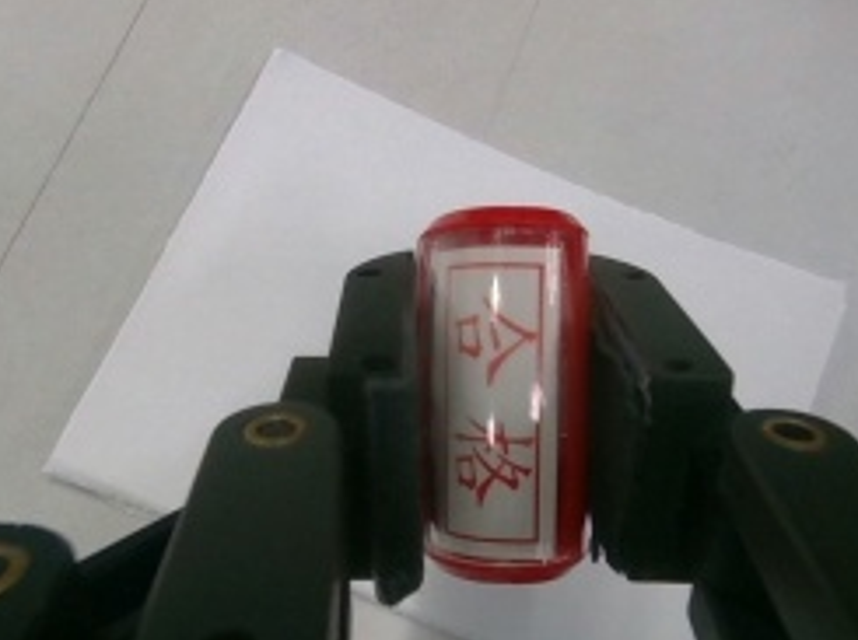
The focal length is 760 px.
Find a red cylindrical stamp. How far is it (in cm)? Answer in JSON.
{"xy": [506, 281], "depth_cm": 9.5}
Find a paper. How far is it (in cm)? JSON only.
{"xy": [341, 173], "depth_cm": 17.9}
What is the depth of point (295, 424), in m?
0.081
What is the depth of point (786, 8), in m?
0.205
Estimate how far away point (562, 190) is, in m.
0.185
